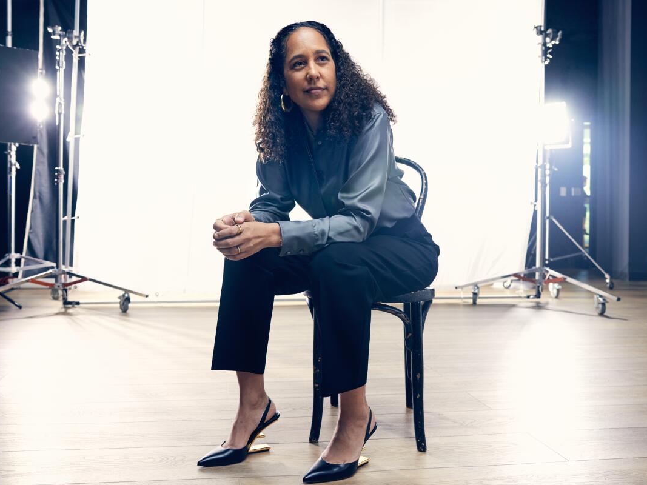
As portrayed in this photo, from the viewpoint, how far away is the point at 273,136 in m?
1.56

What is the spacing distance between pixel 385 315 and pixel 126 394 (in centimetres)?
174

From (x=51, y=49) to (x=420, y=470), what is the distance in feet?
14.3

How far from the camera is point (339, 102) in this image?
4.91 ft

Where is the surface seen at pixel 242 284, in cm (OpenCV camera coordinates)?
(-17, 9, 138)

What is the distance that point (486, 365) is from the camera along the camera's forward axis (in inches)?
90.6

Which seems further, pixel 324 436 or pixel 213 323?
pixel 213 323

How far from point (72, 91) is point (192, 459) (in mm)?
2702

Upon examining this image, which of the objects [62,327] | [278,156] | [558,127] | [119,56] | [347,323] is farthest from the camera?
[558,127]

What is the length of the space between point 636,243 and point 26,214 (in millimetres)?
4881

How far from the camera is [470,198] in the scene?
396cm

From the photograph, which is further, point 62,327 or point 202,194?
point 202,194

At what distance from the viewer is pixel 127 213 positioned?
3653mm

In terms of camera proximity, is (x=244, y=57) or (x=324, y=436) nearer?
(x=324, y=436)

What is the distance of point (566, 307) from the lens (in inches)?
146

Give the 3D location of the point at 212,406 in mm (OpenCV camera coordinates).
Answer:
(-307, 453, 1812)

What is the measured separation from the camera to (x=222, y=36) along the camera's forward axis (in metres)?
3.66

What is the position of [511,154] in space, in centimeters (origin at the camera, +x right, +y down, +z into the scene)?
(113, -53, 399)

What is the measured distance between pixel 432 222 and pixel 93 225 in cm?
195

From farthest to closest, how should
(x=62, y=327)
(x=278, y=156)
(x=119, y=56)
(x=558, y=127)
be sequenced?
(x=558, y=127), (x=119, y=56), (x=62, y=327), (x=278, y=156)

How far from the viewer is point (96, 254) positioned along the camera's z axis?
3651 mm

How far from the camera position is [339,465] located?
1320 millimetres

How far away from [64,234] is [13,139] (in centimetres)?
104
